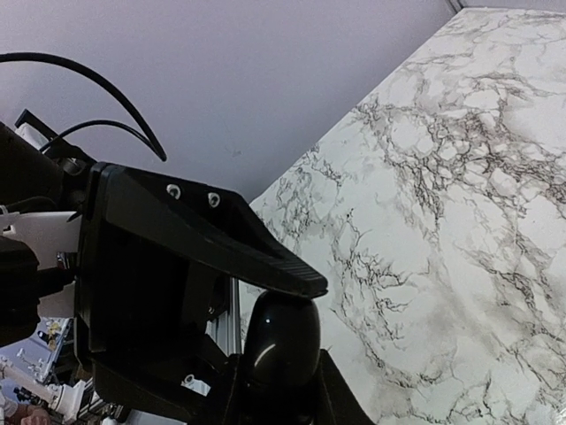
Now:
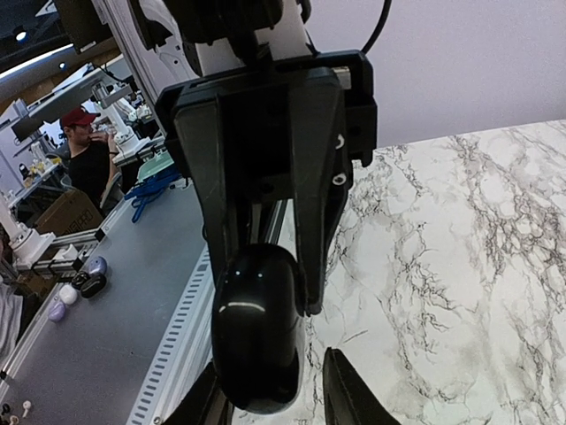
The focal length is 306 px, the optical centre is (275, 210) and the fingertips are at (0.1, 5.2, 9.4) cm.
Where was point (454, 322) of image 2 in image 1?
[411, 295]
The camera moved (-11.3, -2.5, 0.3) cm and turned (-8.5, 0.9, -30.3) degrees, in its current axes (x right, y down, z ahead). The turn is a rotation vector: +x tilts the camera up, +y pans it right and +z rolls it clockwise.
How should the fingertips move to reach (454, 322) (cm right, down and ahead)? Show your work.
Match in image 1: (411, 295)
Lens distortion: too large to triangulate
Depth by eye ~ 26.8 cm
Right of the camera ~ 18.8 cm
Down from the camera ~ 11.8 cm
Offset = (right, down, depth) - fingertips = (18.8, 11.8, 26.8) - (0.1, 5.2, 9.4) = (18.7, 6.6, 17.4) cm
Between the fingers? no
